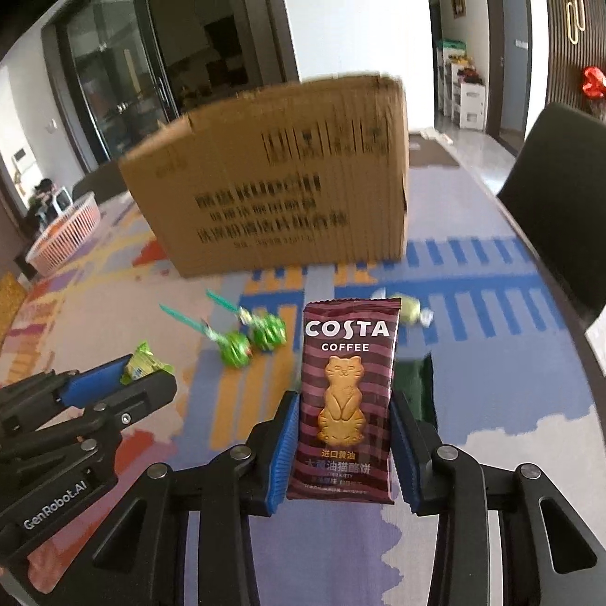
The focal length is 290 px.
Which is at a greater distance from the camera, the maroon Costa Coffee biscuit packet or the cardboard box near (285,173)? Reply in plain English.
The cardboard box, it's more distant.
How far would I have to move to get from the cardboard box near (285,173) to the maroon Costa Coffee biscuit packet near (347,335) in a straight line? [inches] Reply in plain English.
About 5.1 inches.
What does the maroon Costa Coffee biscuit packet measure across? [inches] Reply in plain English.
Close to 1.4 inches.
